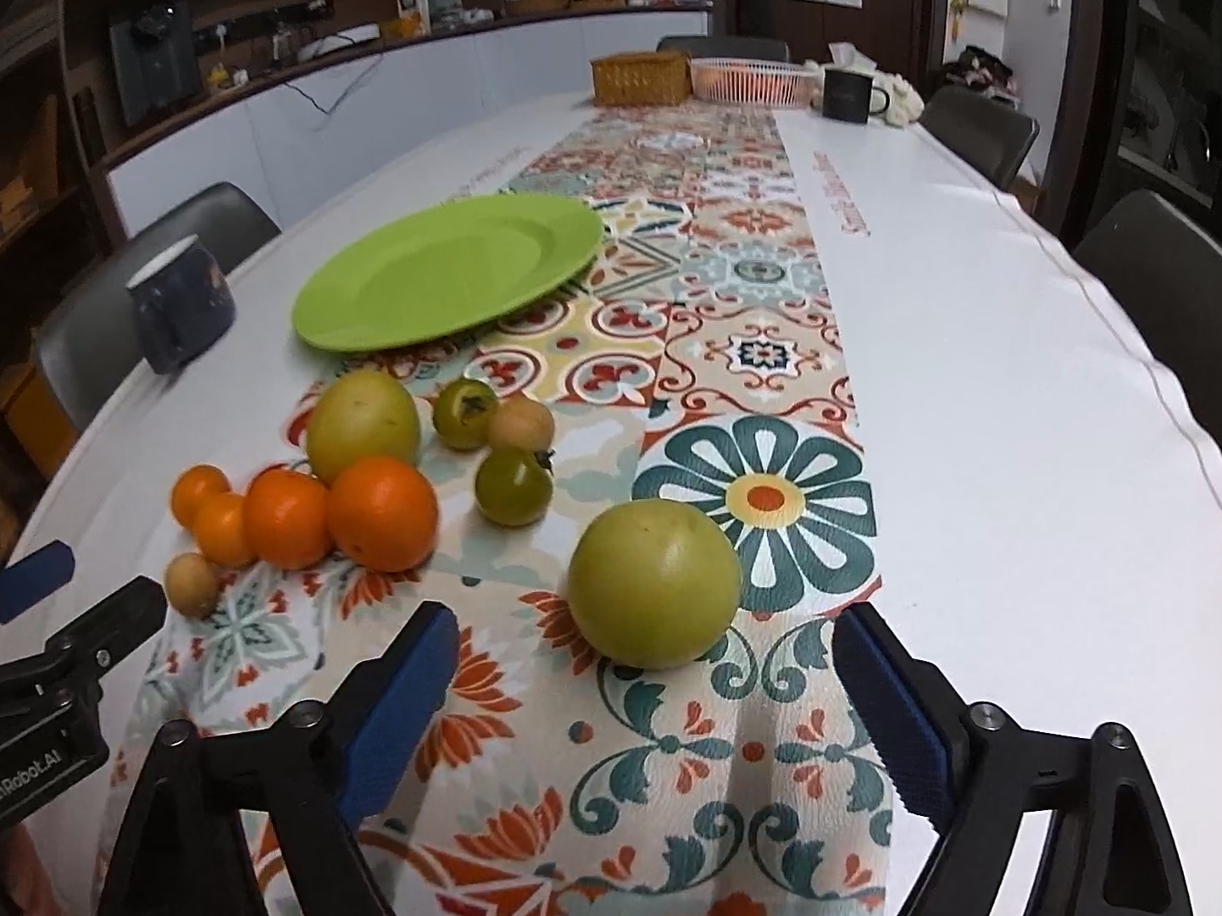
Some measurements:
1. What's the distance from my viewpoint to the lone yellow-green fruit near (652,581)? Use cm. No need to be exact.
around 13 cm
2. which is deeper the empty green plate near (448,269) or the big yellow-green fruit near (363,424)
the empty green plate
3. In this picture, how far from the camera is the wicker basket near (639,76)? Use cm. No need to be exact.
around 74 cm
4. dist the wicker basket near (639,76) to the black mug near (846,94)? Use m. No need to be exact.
around 0.36 m
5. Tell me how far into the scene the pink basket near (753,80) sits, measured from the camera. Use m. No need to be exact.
around 0.74 m
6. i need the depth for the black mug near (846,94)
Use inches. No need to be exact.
around 27 in
